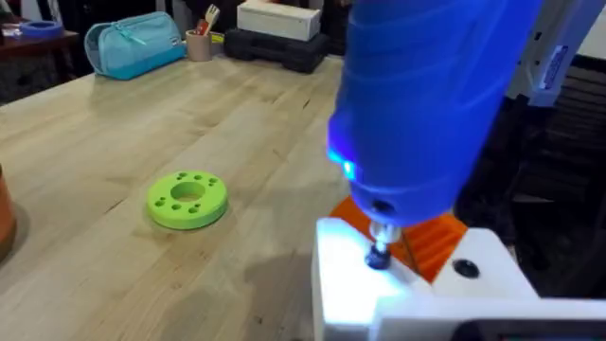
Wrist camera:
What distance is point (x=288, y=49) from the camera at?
From the lens, point (x=288, y=49) is about 828 mm away.
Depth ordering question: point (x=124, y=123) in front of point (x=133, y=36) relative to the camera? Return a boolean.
True
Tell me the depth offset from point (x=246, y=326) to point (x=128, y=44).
Measured from the camera, point (x=128, y=44) sits behind point (x=246, y=326) by 382 mm.
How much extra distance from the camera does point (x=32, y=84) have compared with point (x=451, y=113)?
Point (x=32, y=84) sits deeper in the scene than point (x=451, y=113), by 2209 mm.
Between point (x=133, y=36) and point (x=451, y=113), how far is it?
The Euclidean distance from point (x=451, y=113) to point (x=133, y=36) measures 740 mm.
